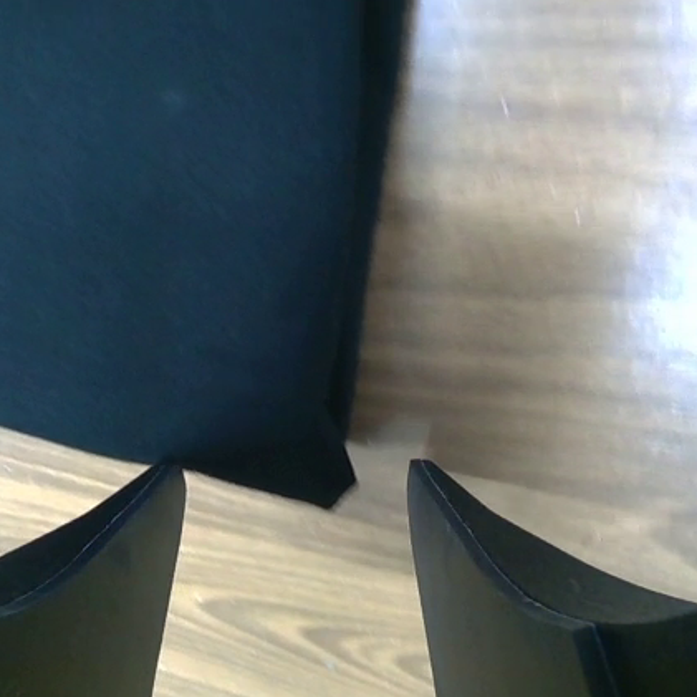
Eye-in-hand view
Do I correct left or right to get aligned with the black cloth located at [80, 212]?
Left.

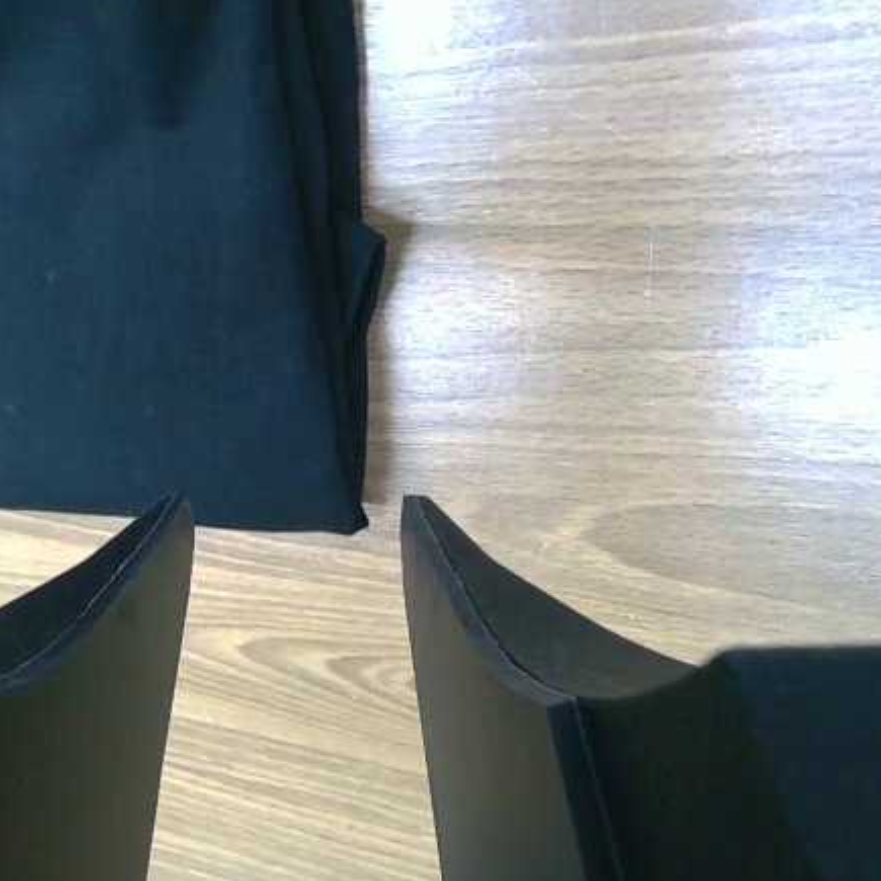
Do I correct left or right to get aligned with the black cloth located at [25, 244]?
Left.

